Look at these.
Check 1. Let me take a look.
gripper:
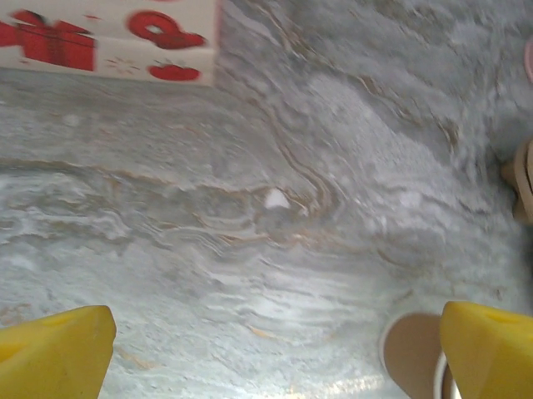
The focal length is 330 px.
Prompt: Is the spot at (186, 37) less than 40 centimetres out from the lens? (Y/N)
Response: Y

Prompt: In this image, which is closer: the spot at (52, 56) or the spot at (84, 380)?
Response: spot at (84, 380)

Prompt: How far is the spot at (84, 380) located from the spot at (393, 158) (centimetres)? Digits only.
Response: 30.3

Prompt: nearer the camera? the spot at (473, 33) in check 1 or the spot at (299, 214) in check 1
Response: spot at (299, 214) in check 1

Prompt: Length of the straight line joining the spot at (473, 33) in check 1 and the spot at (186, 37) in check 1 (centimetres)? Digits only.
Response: 32.6

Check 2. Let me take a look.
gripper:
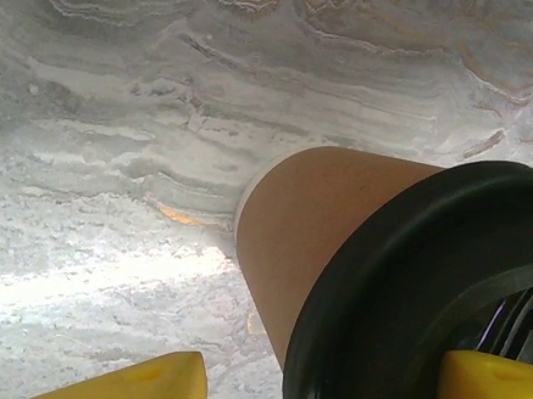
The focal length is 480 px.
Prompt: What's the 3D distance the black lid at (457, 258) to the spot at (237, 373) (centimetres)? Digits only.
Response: 13.9

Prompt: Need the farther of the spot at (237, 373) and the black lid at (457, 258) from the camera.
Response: spot at (237, 373)

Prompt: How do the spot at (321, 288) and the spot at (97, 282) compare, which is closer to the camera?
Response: spot at (321, 288)

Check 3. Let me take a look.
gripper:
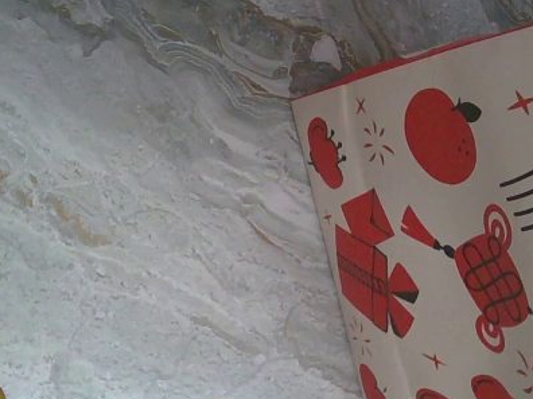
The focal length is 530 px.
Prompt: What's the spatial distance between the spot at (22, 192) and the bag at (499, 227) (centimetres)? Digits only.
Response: 20.0

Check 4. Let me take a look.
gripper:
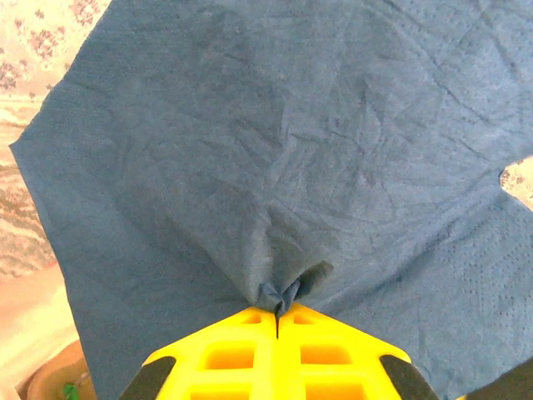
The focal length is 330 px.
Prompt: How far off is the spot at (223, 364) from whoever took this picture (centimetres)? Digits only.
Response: 7.1

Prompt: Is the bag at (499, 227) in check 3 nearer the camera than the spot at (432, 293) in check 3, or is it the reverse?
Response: bag at (499, 227) in check 3

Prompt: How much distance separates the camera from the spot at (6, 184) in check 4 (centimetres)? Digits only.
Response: 45.8

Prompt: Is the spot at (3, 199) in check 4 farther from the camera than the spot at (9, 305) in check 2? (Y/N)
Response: Y

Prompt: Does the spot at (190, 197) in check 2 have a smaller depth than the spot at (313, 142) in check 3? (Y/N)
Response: Y

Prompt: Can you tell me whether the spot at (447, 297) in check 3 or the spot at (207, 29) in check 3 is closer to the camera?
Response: spot at (447, 297) in check 3

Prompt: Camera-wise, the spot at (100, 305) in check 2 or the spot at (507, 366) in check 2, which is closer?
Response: spot at (507, 366) in check 2

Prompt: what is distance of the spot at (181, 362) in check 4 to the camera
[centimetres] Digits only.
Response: 6.1

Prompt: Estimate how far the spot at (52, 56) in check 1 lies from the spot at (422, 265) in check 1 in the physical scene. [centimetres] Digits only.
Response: 35.7

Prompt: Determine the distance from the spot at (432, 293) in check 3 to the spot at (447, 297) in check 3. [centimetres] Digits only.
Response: 0.8

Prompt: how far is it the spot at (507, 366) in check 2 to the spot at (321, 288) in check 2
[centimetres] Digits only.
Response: 3.5

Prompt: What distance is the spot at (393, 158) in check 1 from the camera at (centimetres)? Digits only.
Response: 31.8

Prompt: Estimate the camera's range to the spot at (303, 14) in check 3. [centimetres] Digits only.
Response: 30.2

